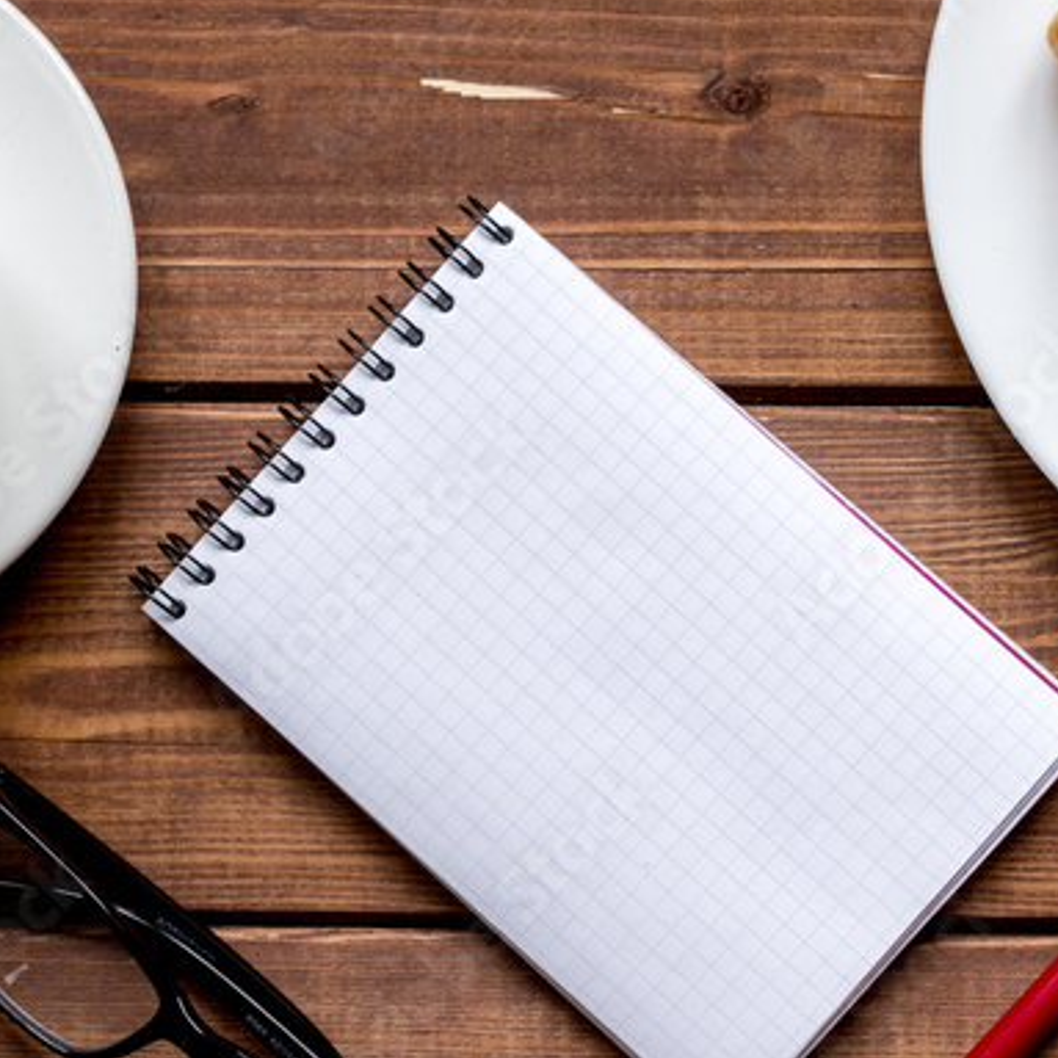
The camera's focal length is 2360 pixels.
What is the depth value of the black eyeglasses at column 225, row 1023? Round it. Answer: Approx. 47 cm.
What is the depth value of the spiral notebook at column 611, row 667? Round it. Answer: Approx. 47 cm.
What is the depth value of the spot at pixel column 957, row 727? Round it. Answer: Approx. 46 cm.
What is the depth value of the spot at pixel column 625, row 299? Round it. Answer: Approx. 48 cm.
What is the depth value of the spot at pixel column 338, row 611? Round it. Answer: Approx. 47 cm.
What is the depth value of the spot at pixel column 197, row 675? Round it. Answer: Approx. 48 cm.
